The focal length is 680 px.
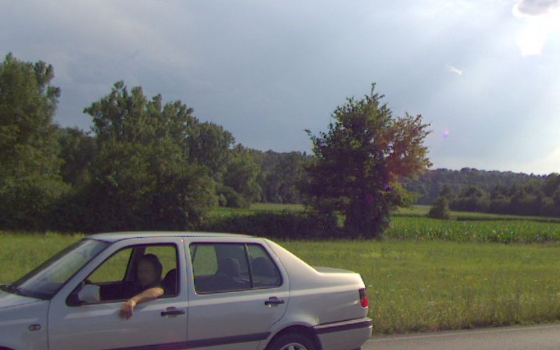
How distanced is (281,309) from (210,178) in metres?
36.6

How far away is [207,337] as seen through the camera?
221 inches

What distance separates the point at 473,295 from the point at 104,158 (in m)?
30.3

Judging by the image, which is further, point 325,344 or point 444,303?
point 444,303

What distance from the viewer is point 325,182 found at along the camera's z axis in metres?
42.5

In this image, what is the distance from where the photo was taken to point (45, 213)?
38.2 metres

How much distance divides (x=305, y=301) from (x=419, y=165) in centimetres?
3664

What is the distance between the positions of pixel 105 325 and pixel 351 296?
2.32 meters

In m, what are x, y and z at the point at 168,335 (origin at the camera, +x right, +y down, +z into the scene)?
(-0.88, 1.23, 5.43)

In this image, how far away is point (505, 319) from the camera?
11061mm

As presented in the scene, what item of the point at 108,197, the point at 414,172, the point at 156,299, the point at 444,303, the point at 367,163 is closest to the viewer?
the point at 156,299

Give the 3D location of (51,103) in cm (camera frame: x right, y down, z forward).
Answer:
(-1401, -415, 4391)

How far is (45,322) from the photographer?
5126 millimetres

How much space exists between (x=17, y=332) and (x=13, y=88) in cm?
3911

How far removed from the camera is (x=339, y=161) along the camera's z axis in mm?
42120

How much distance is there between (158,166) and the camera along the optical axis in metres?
40.1

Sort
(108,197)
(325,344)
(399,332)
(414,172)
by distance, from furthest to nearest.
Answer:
(414,172) > (108,197) > (399,332) > (325,344)

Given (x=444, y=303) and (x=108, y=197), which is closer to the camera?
(x=444, y=303)

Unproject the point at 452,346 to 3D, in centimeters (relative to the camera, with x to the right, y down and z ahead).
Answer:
(220, 210, 844)

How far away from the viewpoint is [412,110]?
142ft

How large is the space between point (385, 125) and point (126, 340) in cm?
3890

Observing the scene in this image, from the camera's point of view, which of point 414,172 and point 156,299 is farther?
point 414,172

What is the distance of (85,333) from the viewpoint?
203 inches
